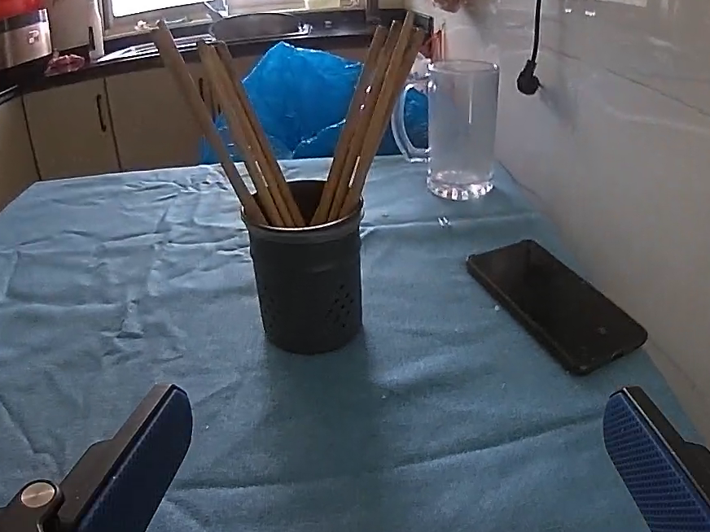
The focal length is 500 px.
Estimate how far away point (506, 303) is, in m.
0.388
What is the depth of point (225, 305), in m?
0.387
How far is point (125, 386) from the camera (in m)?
0.299
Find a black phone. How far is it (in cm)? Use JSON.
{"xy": [562, 311], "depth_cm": 37.1}
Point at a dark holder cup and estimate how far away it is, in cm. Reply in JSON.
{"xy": [308, 270], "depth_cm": 30.8}
